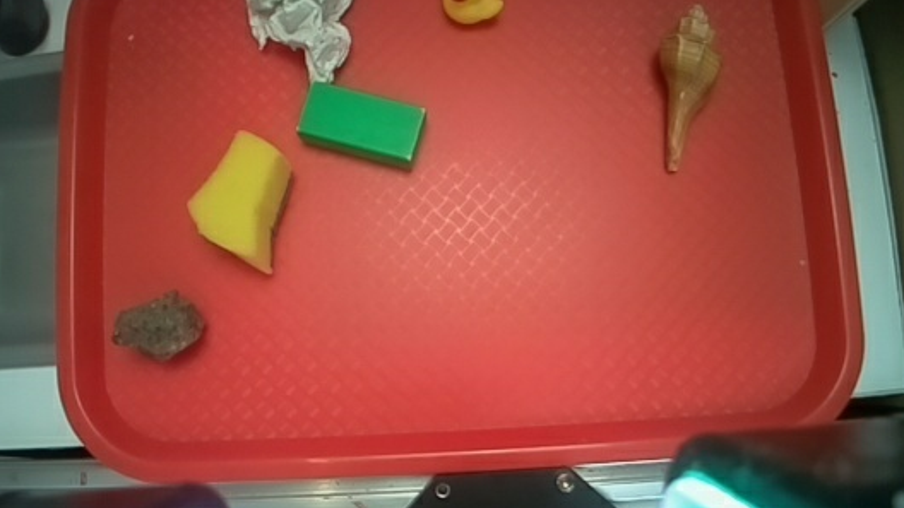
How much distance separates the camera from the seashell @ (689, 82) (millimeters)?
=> 289mm
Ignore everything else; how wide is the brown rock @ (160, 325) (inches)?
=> 1.2in
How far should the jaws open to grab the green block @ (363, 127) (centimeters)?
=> 3.2cm
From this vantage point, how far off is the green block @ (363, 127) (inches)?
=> 11.4in
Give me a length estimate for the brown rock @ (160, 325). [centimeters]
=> 4.4cm
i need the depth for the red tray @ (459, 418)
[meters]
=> 0.290m
